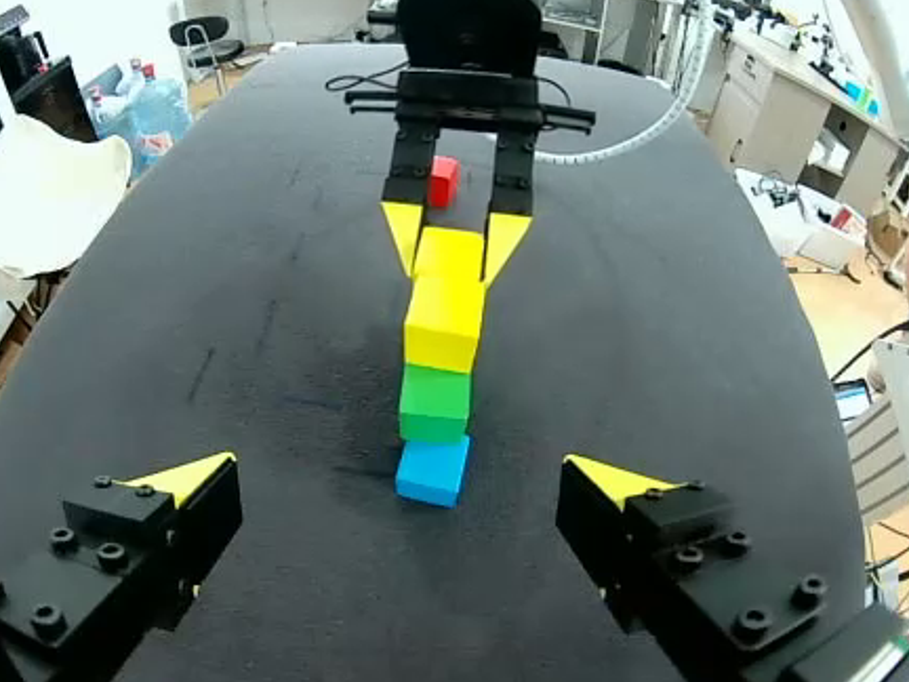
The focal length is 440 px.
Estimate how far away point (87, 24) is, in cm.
155.0
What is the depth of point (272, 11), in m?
2.754
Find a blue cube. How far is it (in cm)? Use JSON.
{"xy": [430, 470], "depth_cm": 19.7}
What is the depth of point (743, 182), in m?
1.433
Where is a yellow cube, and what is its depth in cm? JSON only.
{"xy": [445, 316], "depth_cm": 18.4}
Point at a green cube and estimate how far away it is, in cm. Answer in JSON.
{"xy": [434, 396], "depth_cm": 19.0}
